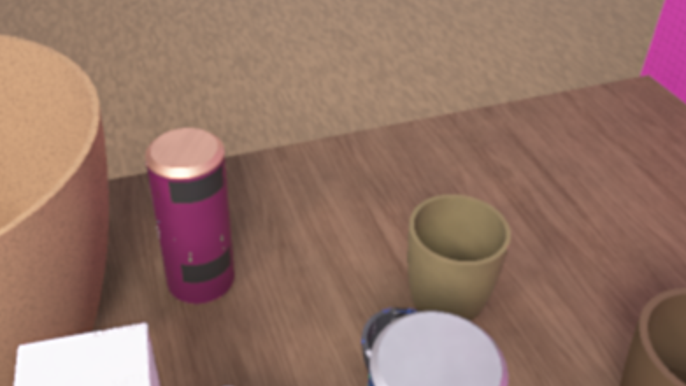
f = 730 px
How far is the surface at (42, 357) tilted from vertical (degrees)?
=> 90 degrees
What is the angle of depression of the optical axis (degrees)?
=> 41 degrees
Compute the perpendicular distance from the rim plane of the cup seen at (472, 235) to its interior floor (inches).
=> 2.8in
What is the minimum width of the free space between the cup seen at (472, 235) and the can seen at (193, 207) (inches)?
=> 5.2in
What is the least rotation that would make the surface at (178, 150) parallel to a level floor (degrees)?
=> 0 degrees
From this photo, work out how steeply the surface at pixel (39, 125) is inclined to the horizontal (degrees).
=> 82 degrees
